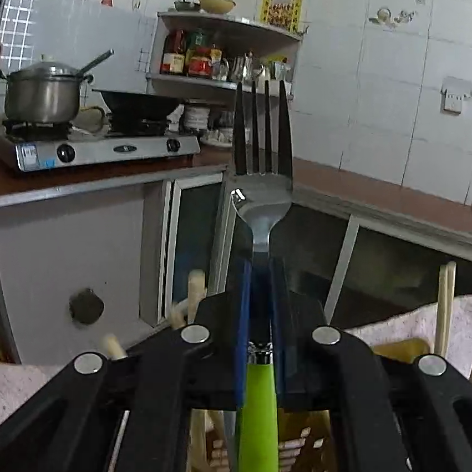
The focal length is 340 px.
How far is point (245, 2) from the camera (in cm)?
184.7
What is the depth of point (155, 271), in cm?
115.5
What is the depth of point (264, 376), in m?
0.103
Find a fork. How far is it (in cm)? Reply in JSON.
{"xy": [263, 193], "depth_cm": 13.1}
